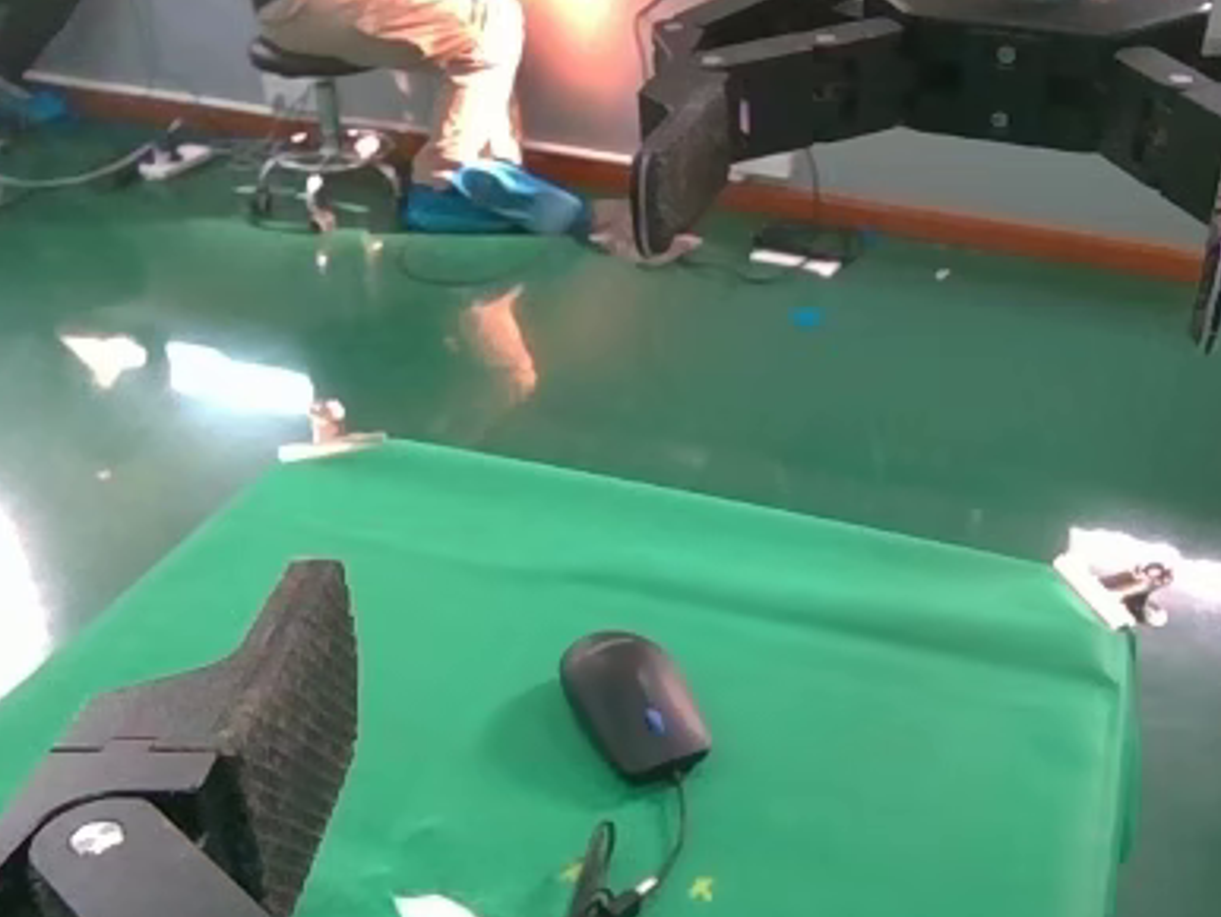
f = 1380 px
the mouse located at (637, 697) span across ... 6.2 centimeters
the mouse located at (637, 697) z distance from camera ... 72.6 centimeters
